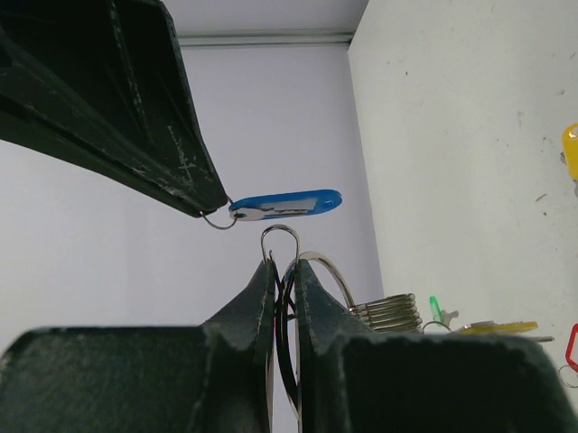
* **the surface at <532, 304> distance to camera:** 0.369 metres
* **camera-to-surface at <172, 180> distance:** 0.125 metres
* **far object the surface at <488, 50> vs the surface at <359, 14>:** the surface at <359, 14>
